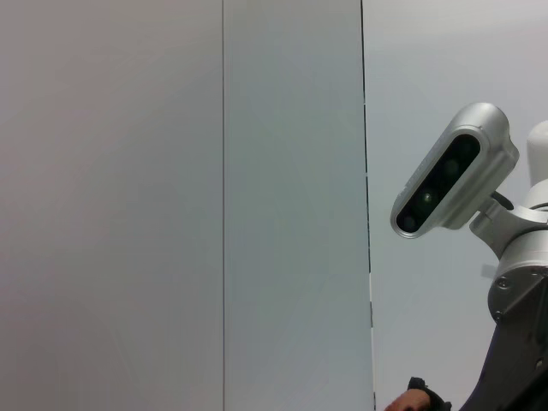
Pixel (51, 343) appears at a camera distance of 0.430 meters.
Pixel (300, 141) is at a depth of 0.761 meters.
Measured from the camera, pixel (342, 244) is 0.848 meters away.
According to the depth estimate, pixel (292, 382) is 0.706 meters from the camera.
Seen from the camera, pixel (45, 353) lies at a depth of 0.425 meters.
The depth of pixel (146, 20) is 0.544 meters.
